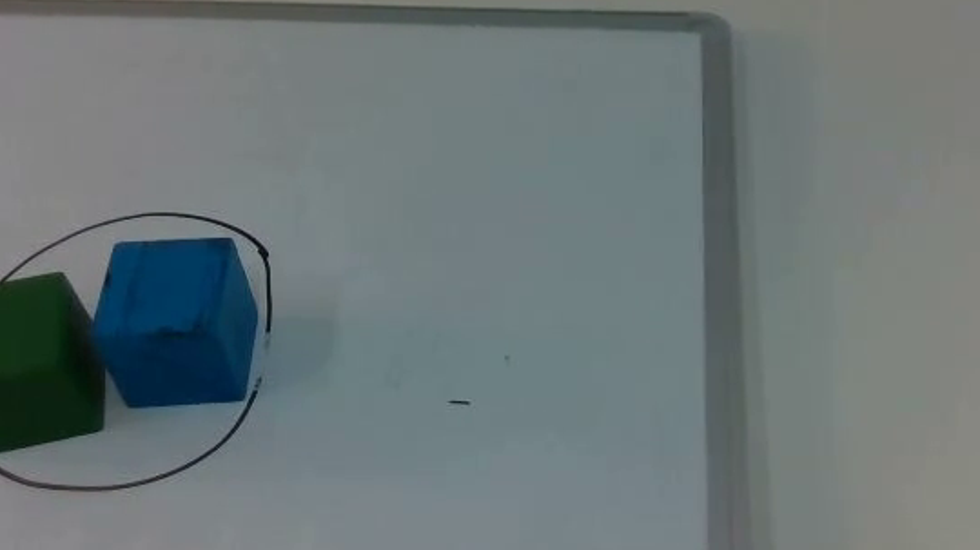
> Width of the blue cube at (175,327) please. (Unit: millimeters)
I'd say 70 mm.
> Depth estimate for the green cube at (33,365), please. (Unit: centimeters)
Depth: 42.8 cm.
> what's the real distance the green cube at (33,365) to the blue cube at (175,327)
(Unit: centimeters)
Somewhere around 5.4 cm.
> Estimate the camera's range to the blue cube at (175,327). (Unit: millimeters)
The blue cube at (175,327) sits about 432 mm away.
